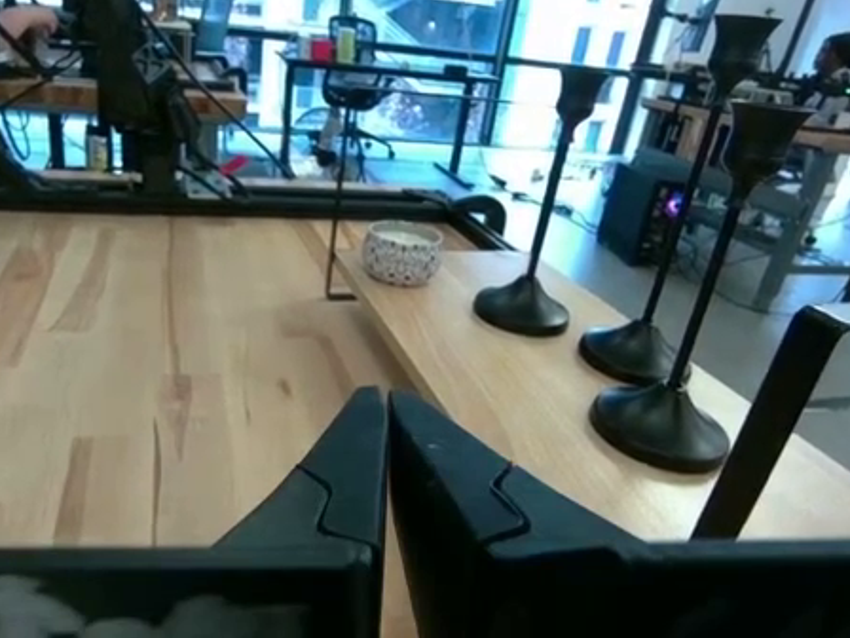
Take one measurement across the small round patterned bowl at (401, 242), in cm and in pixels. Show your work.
Real size ~ 5.8 cm
Opposite edges: (363, 253), (439, 253)
Size in the image = 439 - 363 = 76 px
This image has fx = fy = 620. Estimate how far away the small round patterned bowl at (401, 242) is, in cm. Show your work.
Distance from the camera = focal length * real size / size in the image = 620 * 5.8 / 76 = 47.3 cm
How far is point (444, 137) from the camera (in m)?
4.140
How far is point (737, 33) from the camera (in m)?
0.322
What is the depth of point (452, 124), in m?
4.116
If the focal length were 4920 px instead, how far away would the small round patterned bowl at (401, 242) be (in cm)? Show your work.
Distance from the camera = focal length * real size / size in the image = 4920 * 5.8 / 76 = 375.5 cm
